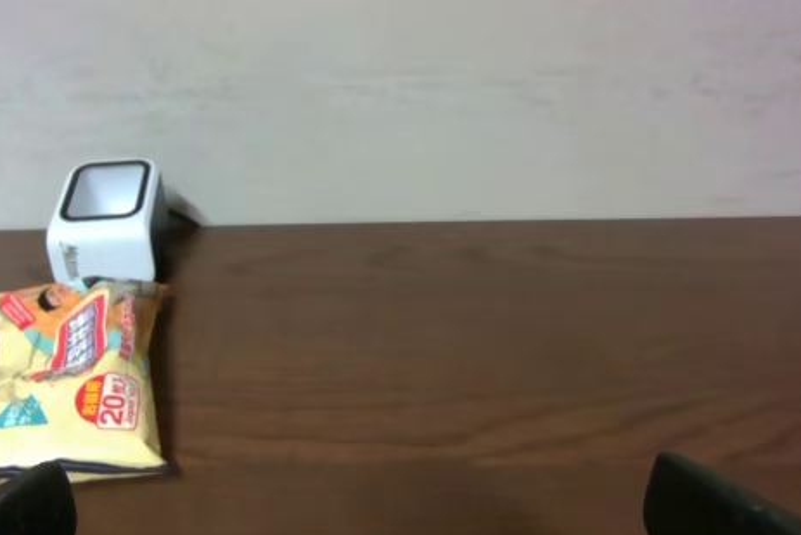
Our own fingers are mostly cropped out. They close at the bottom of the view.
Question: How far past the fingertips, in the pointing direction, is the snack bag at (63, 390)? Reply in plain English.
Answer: The axial distance from the jaws to the snack bag at (63, 390) is 7.4 inches.

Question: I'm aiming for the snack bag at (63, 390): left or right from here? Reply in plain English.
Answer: Relative to the end effector, the snack bag at (63, 390) falls on the left.

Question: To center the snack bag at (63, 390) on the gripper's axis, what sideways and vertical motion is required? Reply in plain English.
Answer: The in-plane displacement from the gripper axis to the snack bag at (63, 390) amounts to 6.3 inches to the left and 3.9 inches down.

